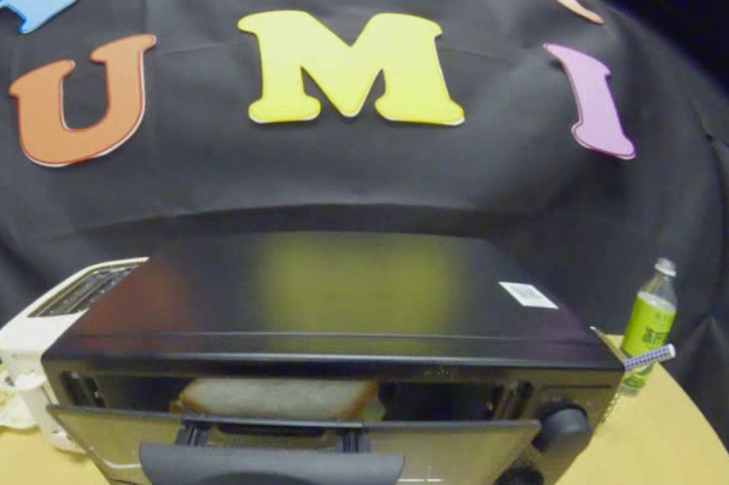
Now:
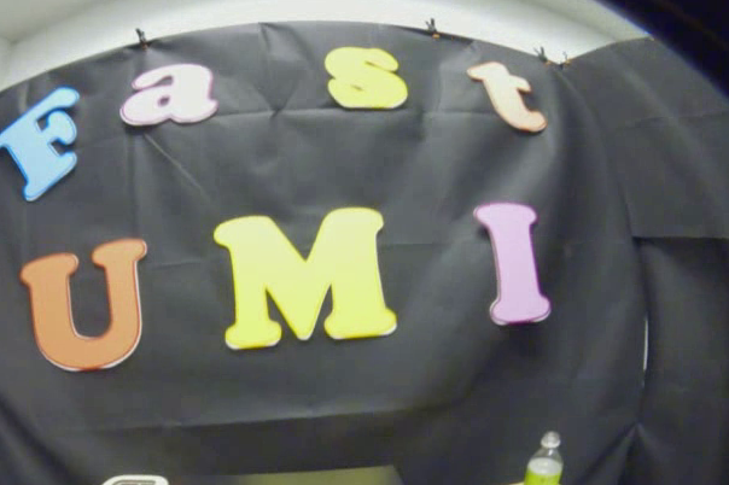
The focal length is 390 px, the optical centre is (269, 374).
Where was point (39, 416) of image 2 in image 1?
[20, 231]
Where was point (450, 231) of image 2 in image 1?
[519, 54]
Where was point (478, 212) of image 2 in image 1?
[549, 48]
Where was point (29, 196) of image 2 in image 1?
[26, 30]
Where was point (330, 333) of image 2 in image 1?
[382, 114]
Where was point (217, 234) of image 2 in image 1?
[243, 23]
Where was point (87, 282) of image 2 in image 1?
[83, 79]
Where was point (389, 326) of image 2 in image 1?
[455, 118]
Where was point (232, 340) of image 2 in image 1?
[257, 114]
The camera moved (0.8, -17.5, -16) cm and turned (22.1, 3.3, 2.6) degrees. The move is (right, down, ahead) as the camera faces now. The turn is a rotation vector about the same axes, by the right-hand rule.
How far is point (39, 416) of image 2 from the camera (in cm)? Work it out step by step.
Match in image 1: (20, 231)
Lens distortion: too large to triangulate
Depth by eye ≈ 80.7 cm
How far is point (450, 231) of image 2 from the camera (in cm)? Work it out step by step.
Match in image 1: (519, 54)
Lens distortion: too large to triangulate
Depth by eye ≈ 71.1 cm
